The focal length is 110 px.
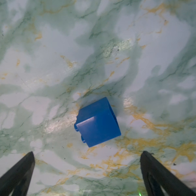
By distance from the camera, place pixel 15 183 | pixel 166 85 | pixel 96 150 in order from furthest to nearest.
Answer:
pixel 96 150 > pixel 166 85 > pixel 15 183

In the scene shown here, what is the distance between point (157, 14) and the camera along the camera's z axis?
0.108 m

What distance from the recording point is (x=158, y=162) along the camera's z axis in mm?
87

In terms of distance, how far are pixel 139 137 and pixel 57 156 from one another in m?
0.124

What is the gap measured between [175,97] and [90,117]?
101mm

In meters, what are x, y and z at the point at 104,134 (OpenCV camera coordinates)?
(0.006, 0.035, 0.115)

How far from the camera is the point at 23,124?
0.480 ft

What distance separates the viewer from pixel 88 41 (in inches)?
4.49

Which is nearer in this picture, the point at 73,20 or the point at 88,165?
the point at 73,20

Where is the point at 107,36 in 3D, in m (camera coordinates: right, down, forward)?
(0.010, -0.059, 0.113)

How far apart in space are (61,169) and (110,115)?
0.440ft

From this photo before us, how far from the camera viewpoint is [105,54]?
11.9cm

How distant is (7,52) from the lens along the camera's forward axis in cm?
11.4

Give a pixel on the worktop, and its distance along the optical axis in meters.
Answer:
(91, 50), 0.117 meters

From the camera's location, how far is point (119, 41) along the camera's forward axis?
11.5 centimetres

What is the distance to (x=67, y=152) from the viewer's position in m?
0.164

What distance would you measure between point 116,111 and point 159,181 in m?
0.077

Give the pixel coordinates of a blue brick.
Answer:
[98,122]
